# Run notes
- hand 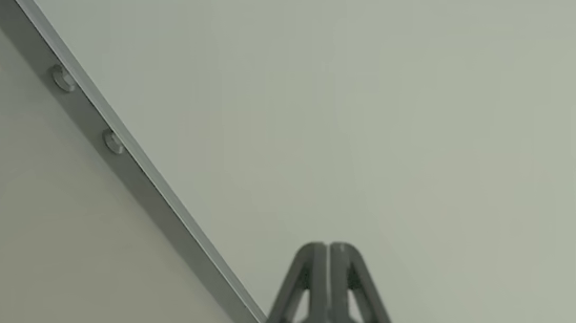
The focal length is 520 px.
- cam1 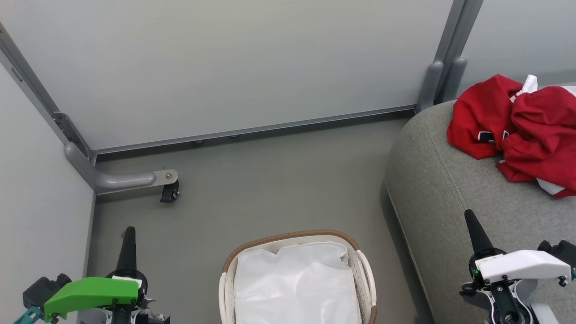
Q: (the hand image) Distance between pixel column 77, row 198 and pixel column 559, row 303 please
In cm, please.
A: 69.9cm
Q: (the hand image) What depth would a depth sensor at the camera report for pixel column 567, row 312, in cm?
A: 72.3cm
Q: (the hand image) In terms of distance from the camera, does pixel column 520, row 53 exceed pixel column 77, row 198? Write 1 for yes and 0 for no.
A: 0
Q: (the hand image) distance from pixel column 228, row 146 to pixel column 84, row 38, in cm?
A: 20.8cm
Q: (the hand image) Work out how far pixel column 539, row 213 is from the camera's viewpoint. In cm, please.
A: 64.5cm
